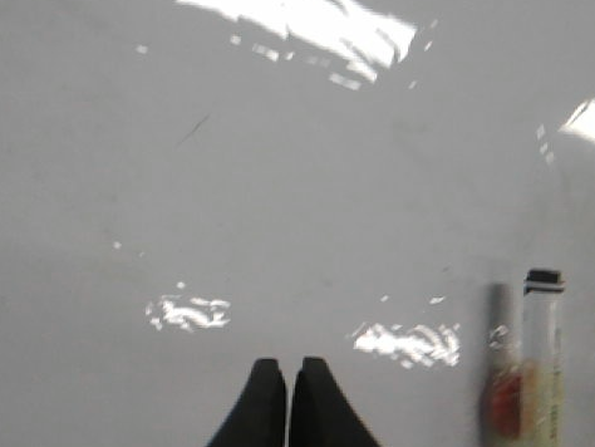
Prompt: How far does pixel column 137, row 340 lie from the point of view of this shot? Round it. Answer in a sentence.
Response: In camera coordinates, pixel column 137, row 340 has a depth of 9in.

Prompt: How far does pixel column 1, row 209 lie from the point of view of this shot? Round it. Answer in a sentence.
Response: In camera coordinates, pixel column 1, row 209 has a depth of 8in.

Prompt: How far does pixel column 265, row 435 lie from the point of view of this shot? Round it. Answer in a sentence.
Response: In camera coordinates, pixel column 265, row 435 has a depth of 3in.

Prompt: How far does pixel column 473, row 117 lie from the point of view of this shot? Round it. Answer in a sentence.
Response: In camera coordinates, pixel column 473, row 117 has a depth of 11in.

Prompt: How far does pixel column 509, row 329 lie from the point of view of this shot? Round it. Answer in a sentence.
Response: In camera coordinates, pixel column 509, row 329 has a depth of 12in.

Prompt: How far does pixel column 211, row 170 lie from the point of view of this shot? Round it. Answer in a sentence.
Response: In camera coordinates, pixel column 211, row 170 has a depth of 9in.

Prompt: I want to know how far pixel column 10, row 378 is from the camera. Round it. Answer in a sentence.
Response: From the lens, pixel column 10, row 378 is about 8in away.

Prompt: What's the spatial distance between pixel column 509, row 329 and pixel column 1, row 209? Round it. Answer in a sentence.
Response: Going straight from pixel column 509, row 329 to pixel column 1, row 209 covers 9in.

